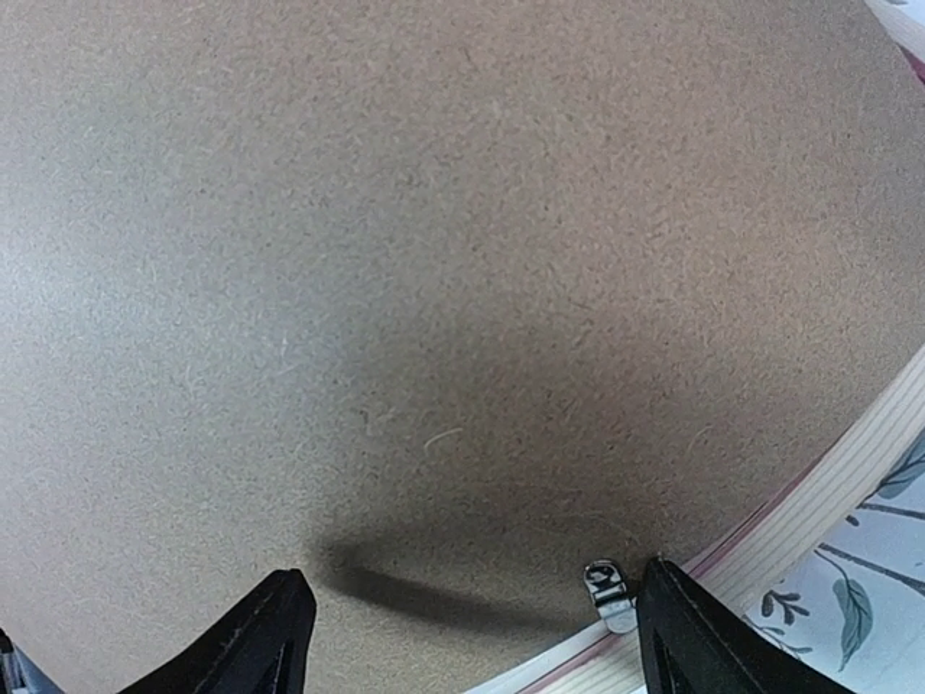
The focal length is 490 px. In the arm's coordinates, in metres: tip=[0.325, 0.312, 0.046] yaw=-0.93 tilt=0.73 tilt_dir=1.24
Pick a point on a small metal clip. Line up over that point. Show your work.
Small metal clip: pixel (612, 593)
Going straight down, the gripper lands at: (488, 584)
Offset right in the picture ≈ 0.025 m
Offset up in the picture ≈ -0.005 m
Picture right, in the arm's axes = (cos(yaw), sin(yaw)) = (cos(-0.93), sin(-0.93)) = (0.598, -0.802)
Picture up, in the arm's axes = (-sin(yaw), cos(yaw)) = (0.802, 0.598)
Move = offset right × picture right + offset up × picture up = 0.025 × (0.598, -0.802) + (-0.005) × (0.802, 0.598) = (0.011, -0.023) m
Goal = tip + move = (0.325, 0.312) + (0.011, -0.023) = (0.336, 0.289) m
Length of the move = √(0.011² + (-0.023)²) = 0.025 m
Lined up to begin with (within 0.02 m)? 0.025 ≥ 0.02, so no
